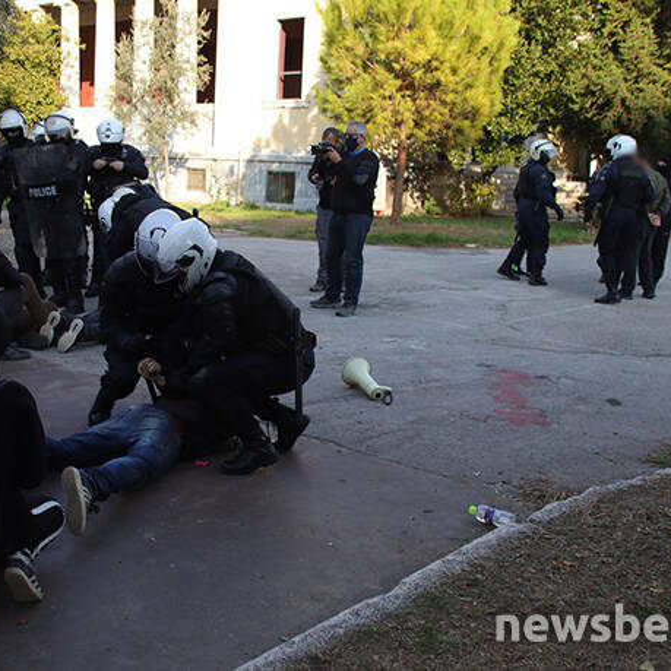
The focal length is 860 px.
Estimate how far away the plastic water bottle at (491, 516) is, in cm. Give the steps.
Opposite edges: (467, 509), (515, 523)
Actual span: about 23.3 cm
Span in pixels = sqrt((515 - 467)^2 + (523 - 509)^2) = 50 px
Depth = focal length * actual span / span in pixels = 860 * 23.3 / 50 = 400.8 cm
